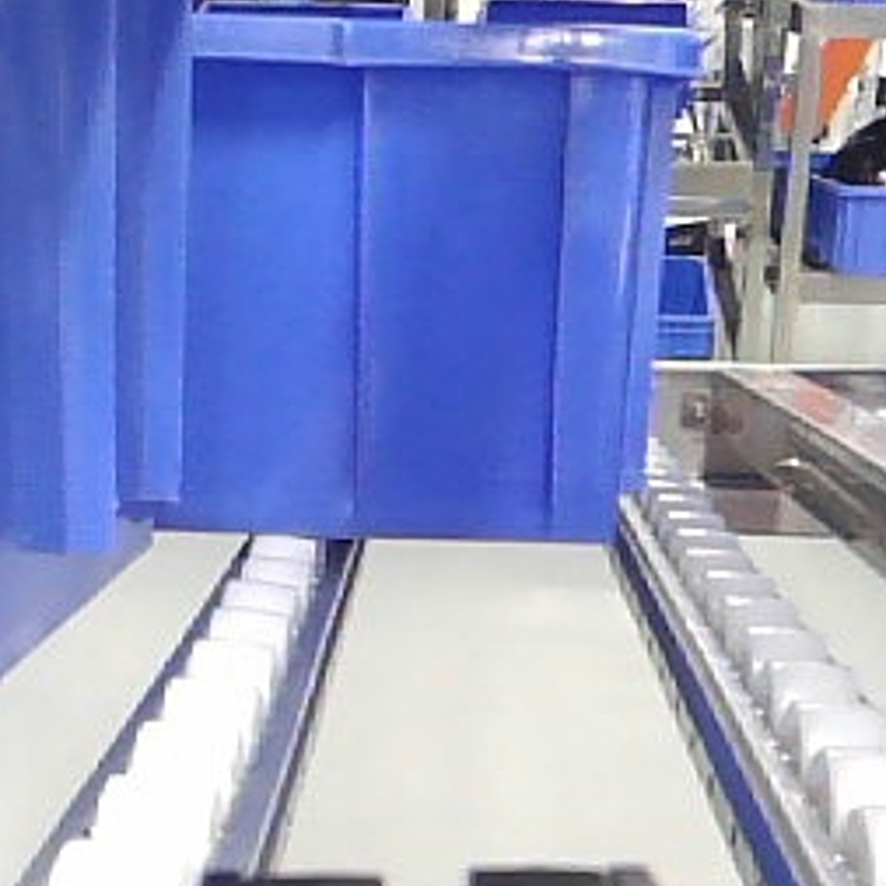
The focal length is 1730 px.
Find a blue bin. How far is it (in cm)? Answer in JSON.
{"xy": [428, 204], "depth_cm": 57.6}
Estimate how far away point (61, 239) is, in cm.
36.4
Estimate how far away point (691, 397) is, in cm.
99.5
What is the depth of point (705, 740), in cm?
47.3
